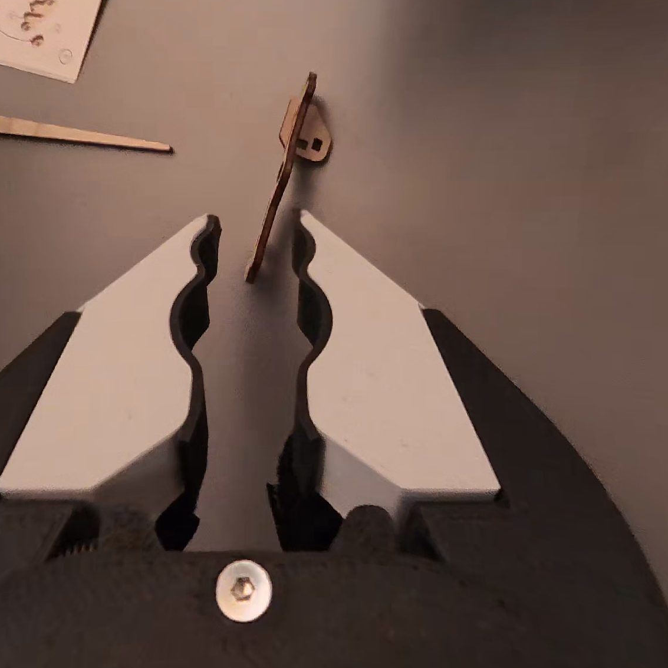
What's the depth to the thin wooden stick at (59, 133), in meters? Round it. 0.17
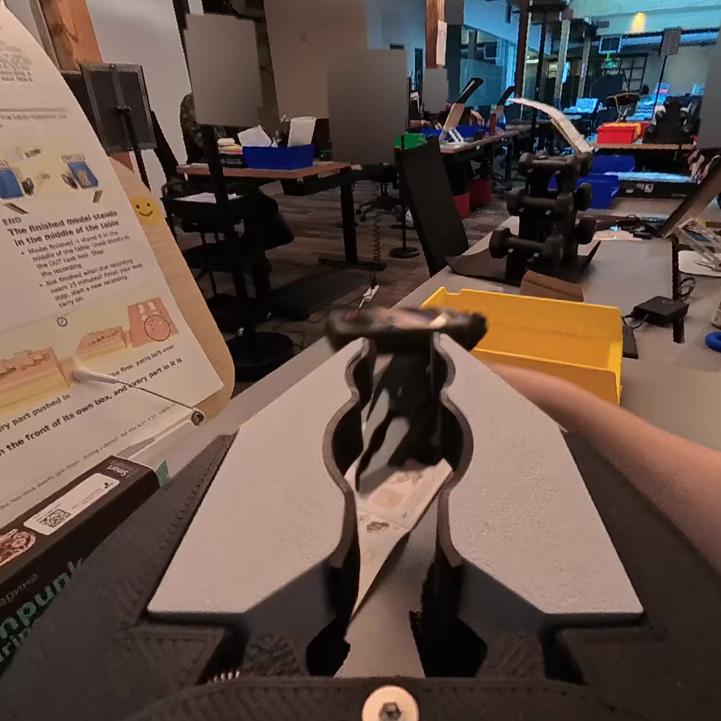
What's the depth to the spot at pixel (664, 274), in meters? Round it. 1.20
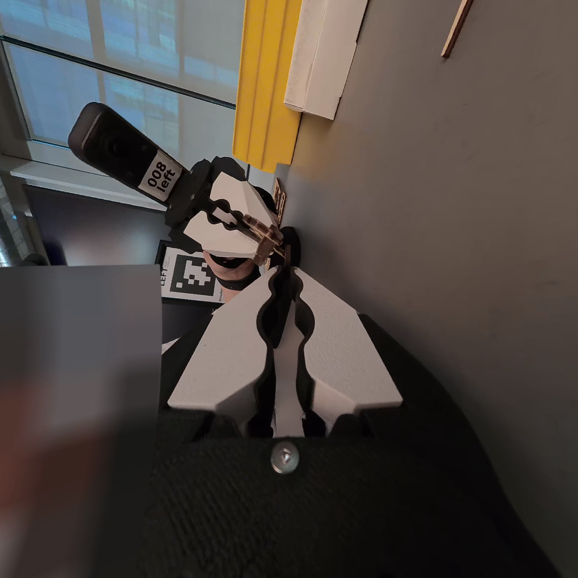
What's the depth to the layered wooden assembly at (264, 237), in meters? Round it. 0.15
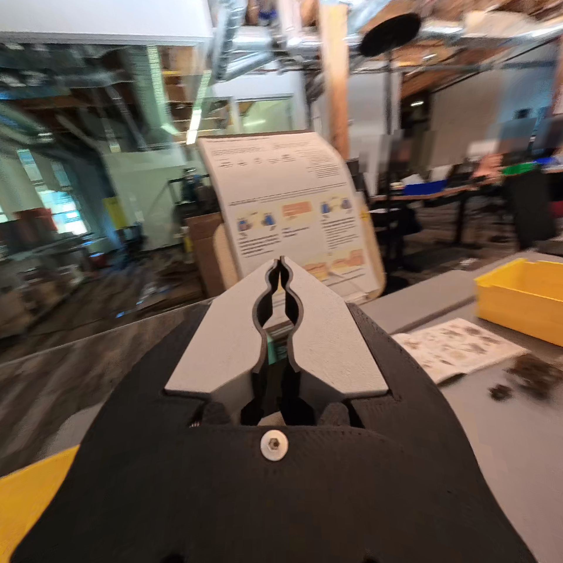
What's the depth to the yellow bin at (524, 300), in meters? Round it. 0.49
